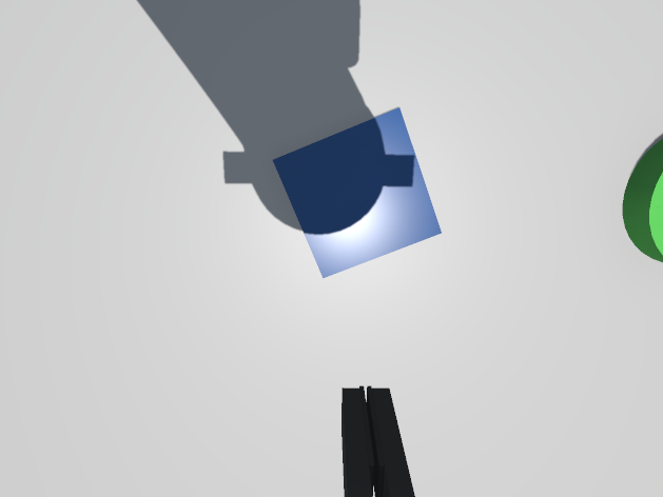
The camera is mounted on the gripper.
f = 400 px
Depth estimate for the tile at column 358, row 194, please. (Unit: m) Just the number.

0.269

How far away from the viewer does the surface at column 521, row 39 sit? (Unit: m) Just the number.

0.248

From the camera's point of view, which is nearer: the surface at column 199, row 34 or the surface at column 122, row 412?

surface at column 199, row 34

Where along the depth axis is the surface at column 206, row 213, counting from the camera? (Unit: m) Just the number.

0.274

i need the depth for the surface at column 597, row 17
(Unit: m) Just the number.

0.245

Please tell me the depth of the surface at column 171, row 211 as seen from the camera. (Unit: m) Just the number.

0.274

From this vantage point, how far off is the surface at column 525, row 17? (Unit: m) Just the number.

0.245

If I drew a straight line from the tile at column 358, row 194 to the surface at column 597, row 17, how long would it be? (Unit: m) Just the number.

0.179

